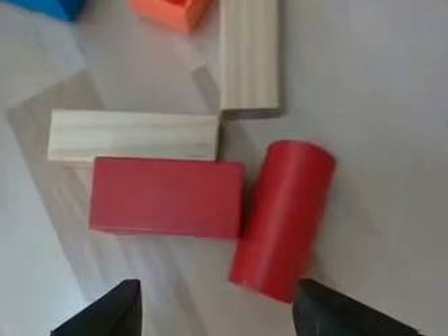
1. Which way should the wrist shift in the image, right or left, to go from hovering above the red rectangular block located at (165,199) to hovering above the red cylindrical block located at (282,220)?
Right
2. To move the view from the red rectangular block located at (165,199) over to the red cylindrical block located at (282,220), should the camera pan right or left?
Right
